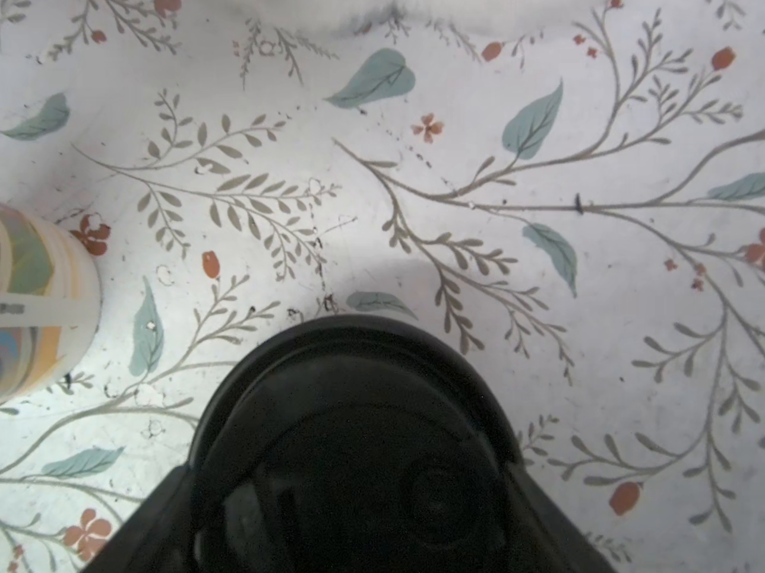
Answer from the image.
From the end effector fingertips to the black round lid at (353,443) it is 1.1 cm.
